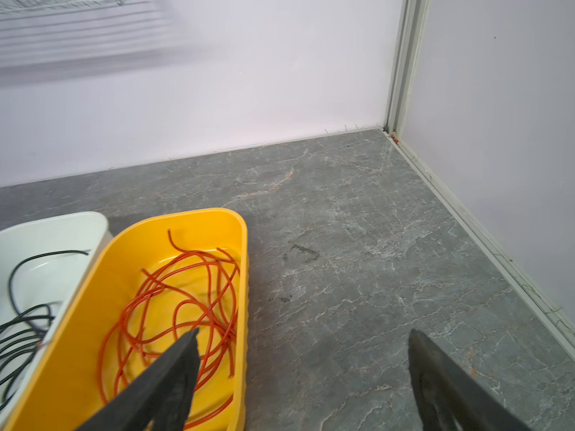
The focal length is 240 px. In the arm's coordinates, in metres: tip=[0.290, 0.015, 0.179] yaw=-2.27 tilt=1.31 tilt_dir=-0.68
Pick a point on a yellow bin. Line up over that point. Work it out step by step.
Yellow bin: at (184, 216)
Spot straight below the gripper: (317, 426)
Offset right in the picture: about -0.155 m
Offset up in the picture: about 0.186 m
Picture right, in the arm's axes = (cos(yaw), sin(yaw)) = (cos(-2.27), sin(-2.27)) = (-0.644, -0.765)
Picture up, in the arm's axes = (-sin(yaw), cos(yaw)) = (0.765, -0.644)
Move = offset right * picture right + offset up * picture up = -0.155 * (-0.644, -0.765) + 0.186 * (0.765, -0.644) = (0.242, -0.001) m
Target = tip + move = (0.290, 0.015) + (0.242, -0.001) = (0.532, 0.014) m
Length of the move = sqrt(0.242^2 + (-0.001)^2) = 0.242 m
Already lined up (within 0.02 m)? 0.242 >= 0.02, so no
